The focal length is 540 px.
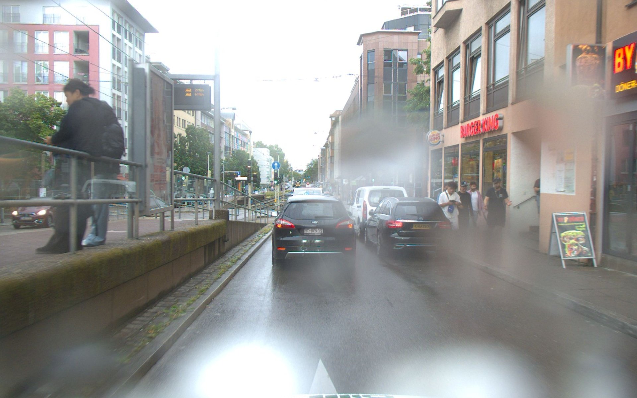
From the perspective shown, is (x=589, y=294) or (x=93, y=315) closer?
(x=93, y=315)

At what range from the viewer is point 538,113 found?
1323 cm

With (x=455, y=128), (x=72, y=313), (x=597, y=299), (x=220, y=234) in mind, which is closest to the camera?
(x=72, y=313)

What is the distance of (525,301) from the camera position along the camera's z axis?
7935 mm

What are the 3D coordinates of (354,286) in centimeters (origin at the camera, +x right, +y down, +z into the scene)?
(60, 168, 1044)

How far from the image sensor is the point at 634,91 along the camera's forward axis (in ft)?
30.5

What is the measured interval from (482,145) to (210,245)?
10503mm

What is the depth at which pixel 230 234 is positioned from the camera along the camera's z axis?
13.2 m

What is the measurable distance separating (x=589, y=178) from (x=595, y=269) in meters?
1.90

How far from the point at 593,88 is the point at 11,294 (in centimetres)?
993

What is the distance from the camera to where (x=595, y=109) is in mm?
10523

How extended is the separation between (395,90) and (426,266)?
46220 millimetres

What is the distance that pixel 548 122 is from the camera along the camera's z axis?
12.7 meters

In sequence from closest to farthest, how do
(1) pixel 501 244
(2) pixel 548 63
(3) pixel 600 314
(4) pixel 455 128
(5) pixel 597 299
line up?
(3) pixel 600 314, (5) pixel 597 299, (2) pixel 548 63, (1) pixel 501 244, (4) pixel 455 128

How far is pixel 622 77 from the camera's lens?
9583 millimetres

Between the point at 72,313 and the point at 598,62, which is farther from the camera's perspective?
the point at 598,62

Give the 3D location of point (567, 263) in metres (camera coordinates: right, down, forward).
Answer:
(4.65, 1.24, 10.22)

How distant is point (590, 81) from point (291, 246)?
20.8 ft

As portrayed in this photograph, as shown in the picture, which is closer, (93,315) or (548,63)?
(93,315)

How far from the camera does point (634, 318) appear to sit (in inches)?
247

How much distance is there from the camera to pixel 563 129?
1193cm

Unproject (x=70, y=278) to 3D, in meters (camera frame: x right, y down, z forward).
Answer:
(-1.98, 0.61, 4.18)

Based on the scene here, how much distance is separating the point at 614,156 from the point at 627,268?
2050 millimetres
